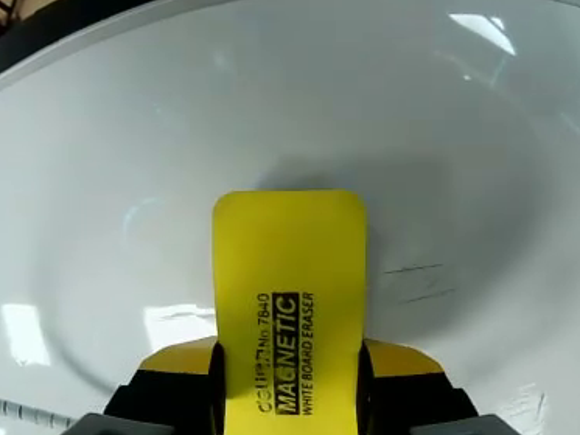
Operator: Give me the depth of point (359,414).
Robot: 8.3 centimetres.
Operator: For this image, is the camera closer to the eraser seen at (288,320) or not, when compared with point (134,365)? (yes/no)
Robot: Yes.
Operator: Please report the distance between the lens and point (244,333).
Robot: 9.1 centimetres.
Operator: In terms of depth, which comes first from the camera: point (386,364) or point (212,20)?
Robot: Point (386,364).
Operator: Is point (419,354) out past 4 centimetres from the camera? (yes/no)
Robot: Yes.
